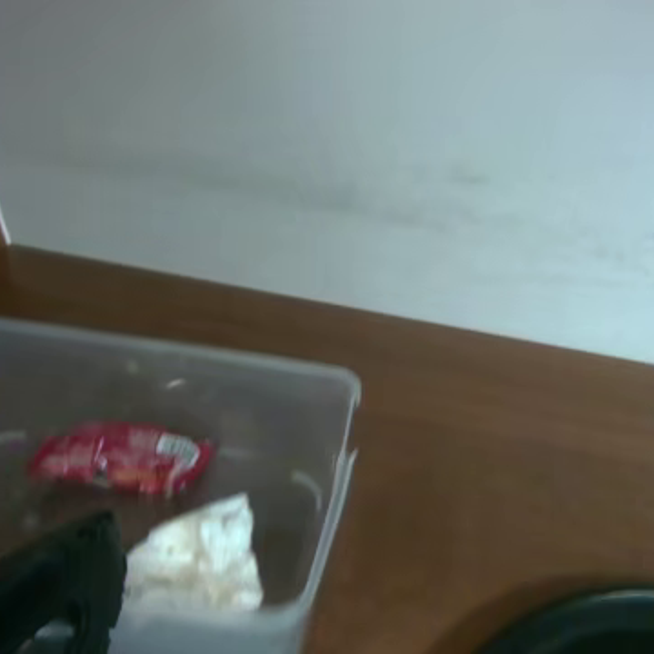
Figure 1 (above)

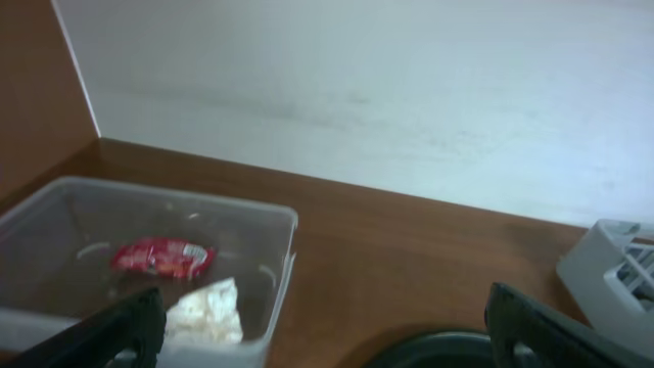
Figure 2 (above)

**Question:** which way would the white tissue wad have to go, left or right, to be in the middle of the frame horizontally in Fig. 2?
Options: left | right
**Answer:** right

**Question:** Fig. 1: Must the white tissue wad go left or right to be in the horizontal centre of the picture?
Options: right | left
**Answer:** right

